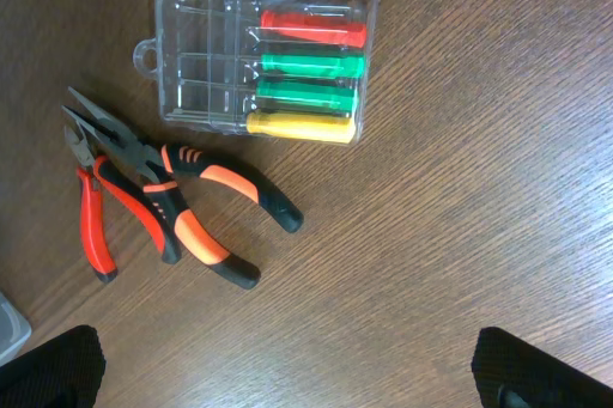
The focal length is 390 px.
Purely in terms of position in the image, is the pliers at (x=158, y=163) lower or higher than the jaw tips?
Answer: higher
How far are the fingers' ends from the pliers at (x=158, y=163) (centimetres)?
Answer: approx. 16.6 cm
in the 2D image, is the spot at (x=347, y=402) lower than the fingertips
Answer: yes
